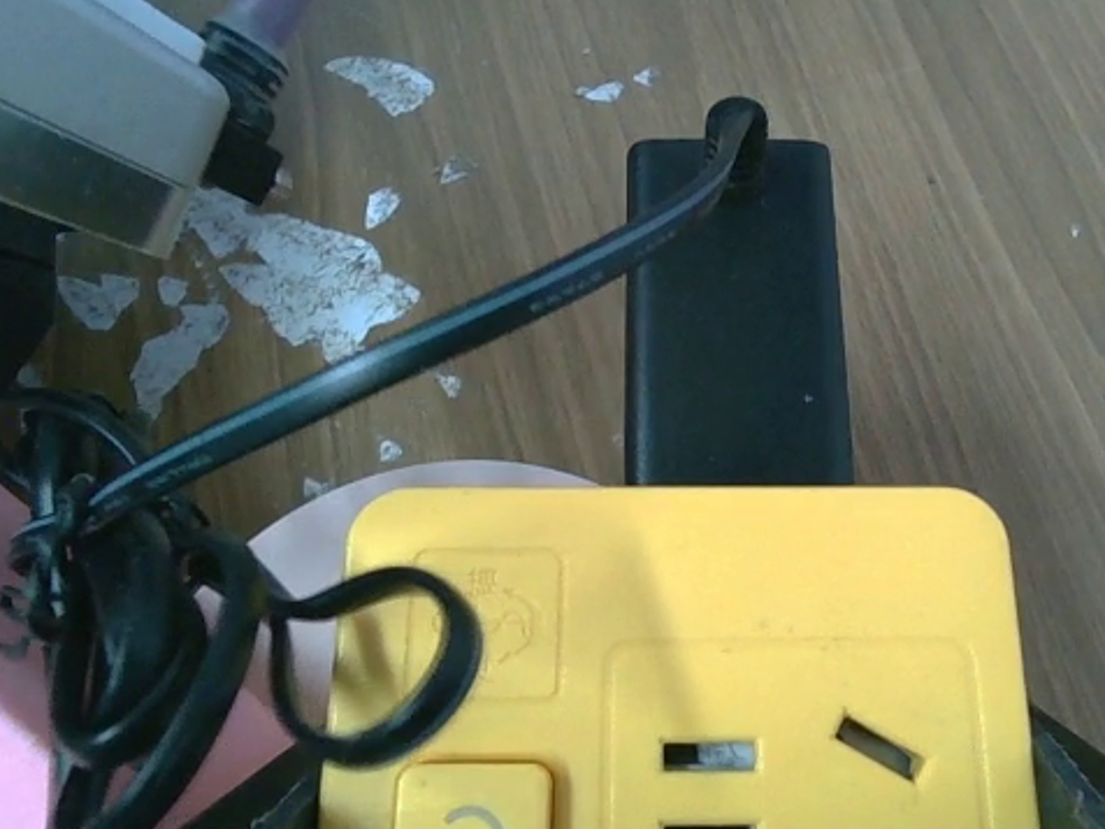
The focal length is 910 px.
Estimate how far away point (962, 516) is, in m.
0.080
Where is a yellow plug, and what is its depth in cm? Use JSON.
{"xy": [730, 772], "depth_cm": 7.3}
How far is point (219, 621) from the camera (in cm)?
7.3
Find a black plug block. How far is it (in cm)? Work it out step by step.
Location: (734, 354)
Edges: (627, 312), (839, 312)
Size in the image = 839 - 627 = 212 px
Actual size ≈ 2.4 cm
Depth = focal length * actual size / size in the image = 910 * 2.4 / 212 = 10.3 cm
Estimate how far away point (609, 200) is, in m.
0.201
